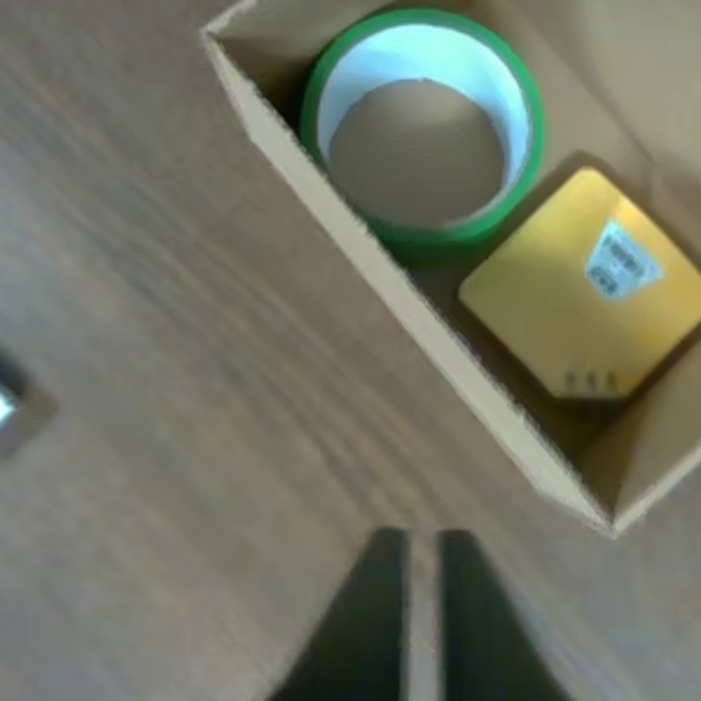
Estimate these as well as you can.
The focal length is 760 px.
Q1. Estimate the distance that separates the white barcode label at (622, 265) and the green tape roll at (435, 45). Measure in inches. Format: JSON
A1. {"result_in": 4.6}

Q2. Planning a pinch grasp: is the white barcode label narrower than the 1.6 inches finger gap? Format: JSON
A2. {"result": true}

